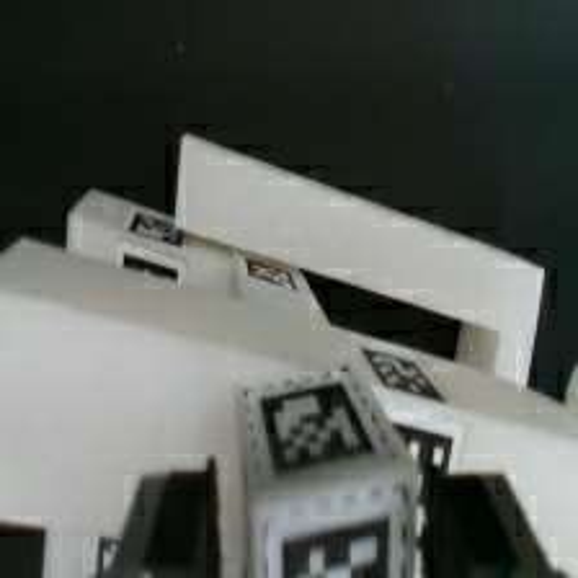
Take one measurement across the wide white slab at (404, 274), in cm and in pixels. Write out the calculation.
Actual span ≈ 16.8 cm
Edges: (179, 182), (535, 328)
Span in the image = √((535 - 179)² + (328 - 182)²) = 385 px
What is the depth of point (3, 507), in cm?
9.2
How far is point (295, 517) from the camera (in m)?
0.06
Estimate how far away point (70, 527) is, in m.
0.10
